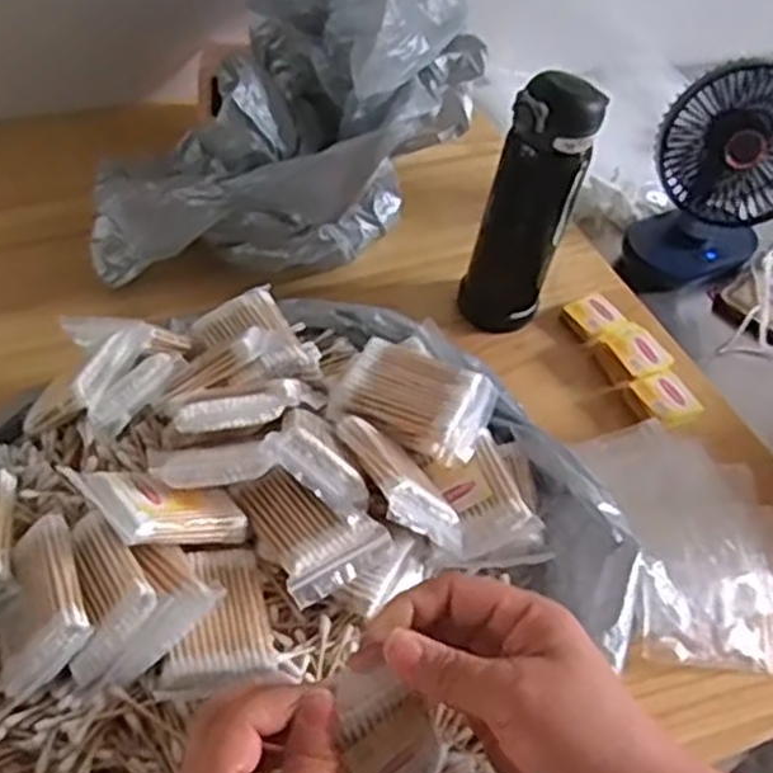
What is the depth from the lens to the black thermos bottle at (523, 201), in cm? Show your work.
Opposite edges: (571, 74), (488, 333)
Real span parallel to the image plane ≈ 20.9 cm
Apparent span = √((571 - 488)² + (333 - 74)²) = 272 px
Focal length ≈ 900 px
Depth = focal length · real span / apparent span = 900 · 20.9 / 272 = 69.2 cm
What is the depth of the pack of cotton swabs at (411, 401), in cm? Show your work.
Opposite edges: (345, 370), (484, 429)
Real span parallel to the image plane ≈ 9.1 cm
Apparent span = √((484 - 345)² + (429 - 370)²) = 151 px
Depth = focal length · real span / apparent span = 900 · 9.1 / 151 = 54.2 cm
